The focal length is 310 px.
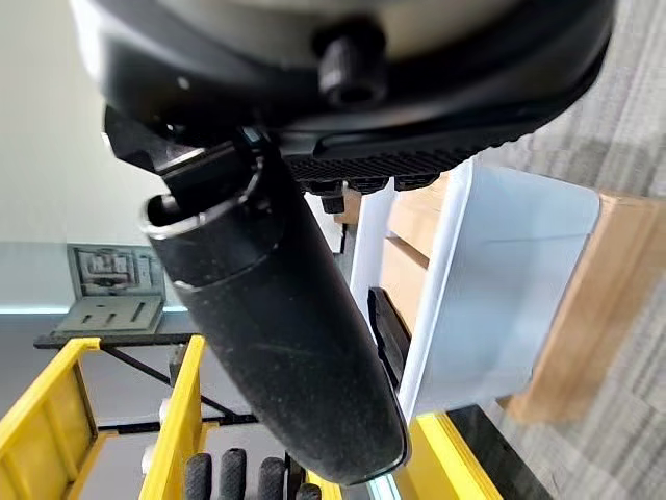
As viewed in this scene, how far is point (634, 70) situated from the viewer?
595mm

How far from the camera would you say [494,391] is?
0.601 m

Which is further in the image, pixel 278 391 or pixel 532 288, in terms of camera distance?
pixel 532 288

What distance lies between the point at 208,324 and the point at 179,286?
0.033 feet

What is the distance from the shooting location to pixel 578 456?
67.1 centimetres

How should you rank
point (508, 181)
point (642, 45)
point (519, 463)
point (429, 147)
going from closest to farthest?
point (429, 147)
point (508, 181)
point (642, 45)
point (519, 463)

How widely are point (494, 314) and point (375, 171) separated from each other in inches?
20.02

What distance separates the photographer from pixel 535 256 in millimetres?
493

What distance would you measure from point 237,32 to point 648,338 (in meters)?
0.801

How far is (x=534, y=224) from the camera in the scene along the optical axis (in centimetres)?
46.5

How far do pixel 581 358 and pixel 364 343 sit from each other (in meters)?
0.730

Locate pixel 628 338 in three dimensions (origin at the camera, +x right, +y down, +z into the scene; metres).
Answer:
(0.565, 0.149, 0.594)

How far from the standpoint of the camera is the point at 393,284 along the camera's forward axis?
0.679m

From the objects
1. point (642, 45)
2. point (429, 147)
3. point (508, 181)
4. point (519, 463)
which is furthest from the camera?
point (519, 463)

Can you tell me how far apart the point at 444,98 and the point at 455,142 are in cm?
1.6

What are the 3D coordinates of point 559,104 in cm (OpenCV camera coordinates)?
(4.2, -2.9, 5.8)

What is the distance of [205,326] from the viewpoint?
0.068m

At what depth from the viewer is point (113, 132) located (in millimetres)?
57

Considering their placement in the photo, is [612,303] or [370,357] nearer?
[370,357]

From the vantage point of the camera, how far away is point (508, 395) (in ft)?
2.161

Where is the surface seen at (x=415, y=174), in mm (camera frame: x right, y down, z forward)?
(25, -25, 93)

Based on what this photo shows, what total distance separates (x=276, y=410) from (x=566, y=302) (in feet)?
2.072
